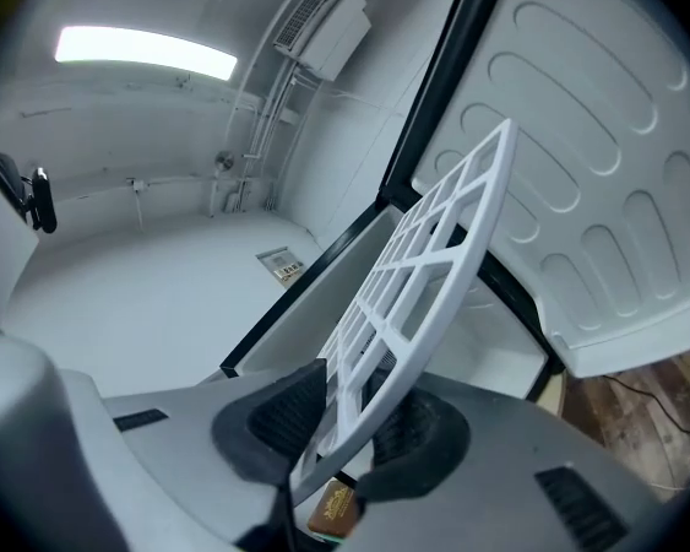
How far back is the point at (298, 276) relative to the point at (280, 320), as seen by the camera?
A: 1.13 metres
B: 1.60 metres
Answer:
B
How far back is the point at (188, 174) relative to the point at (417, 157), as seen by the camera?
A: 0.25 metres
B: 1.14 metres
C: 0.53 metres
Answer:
B
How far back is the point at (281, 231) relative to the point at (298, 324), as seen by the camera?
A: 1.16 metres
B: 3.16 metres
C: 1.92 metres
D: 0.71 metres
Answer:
C
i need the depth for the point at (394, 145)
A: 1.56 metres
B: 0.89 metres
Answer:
A
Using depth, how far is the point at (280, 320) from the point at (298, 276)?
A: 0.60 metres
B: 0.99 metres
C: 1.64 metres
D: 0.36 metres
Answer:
C
